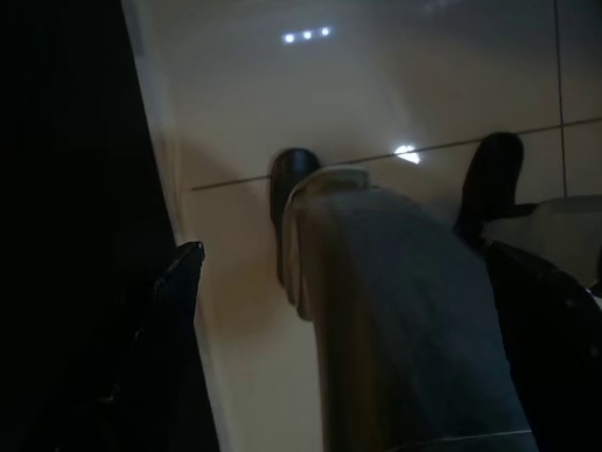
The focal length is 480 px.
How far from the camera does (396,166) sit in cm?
64.5

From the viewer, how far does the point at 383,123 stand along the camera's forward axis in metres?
0.633

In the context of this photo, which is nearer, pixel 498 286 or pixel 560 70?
pixel 498 286

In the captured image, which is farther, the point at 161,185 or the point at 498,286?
the point at 161,185

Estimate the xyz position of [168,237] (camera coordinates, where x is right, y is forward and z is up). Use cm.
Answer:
(-16.9, 61.5, -1.5)

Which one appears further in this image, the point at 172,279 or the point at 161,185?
the point at 161,185

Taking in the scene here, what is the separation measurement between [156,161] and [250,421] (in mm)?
383

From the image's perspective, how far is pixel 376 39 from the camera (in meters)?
0.609

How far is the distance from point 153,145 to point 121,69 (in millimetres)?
96

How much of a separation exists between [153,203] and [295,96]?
226 millimetres

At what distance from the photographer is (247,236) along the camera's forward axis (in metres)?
0.635

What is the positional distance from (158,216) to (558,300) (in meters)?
0.571

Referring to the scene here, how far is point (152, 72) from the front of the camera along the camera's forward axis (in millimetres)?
580

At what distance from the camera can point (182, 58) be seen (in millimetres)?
582

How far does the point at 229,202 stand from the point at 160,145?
0.364 ft

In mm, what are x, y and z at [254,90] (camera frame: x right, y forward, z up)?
(-58, 601, 172)

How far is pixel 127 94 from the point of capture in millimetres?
576

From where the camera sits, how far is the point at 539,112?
66.0 cm

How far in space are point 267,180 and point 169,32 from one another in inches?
8.50

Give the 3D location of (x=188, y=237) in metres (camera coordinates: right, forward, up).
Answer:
(-0.146, 0.623, -0.015)

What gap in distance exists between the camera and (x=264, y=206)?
2.071 ft
